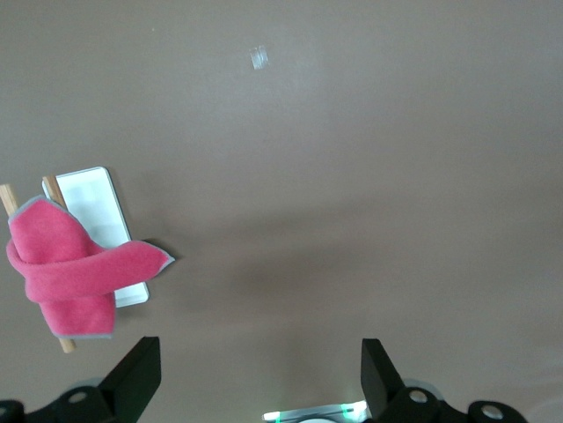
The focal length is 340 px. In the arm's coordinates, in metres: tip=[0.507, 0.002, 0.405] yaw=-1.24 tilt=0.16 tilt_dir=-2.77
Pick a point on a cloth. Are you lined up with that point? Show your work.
Cloth: at (73, 275)
Where the gripper would land: (275, 190)
Offset right in the picture ≈ -0.269 m
Offset up in the picture ≈ -0.082 m
Picture right, in the arm's axes = (cos(yaw), sin(yaw)) = (cos(-1.24), sin(-1.24)) = (0.325, -0.946)
Picture up, in the arm's axes = (-sin(yaw), cos(yaw)) = (0.946, 0.325)
Move = offset right · picture right + offset up · picture up = -0.269 · (0.325, -0.946) + (-0.082) · (0.946, 0.325) = (-0.165, 0.228) m
New position = tip + move = (0.507, 0.002) + (-0.165, 0.228) = (0.342, 0.230) m
Length of the move = √((-0.165)² + 0.228²) = 0.281 m
Lined up (within 0.02 m)? 0.281 ≥ 0.02, so no
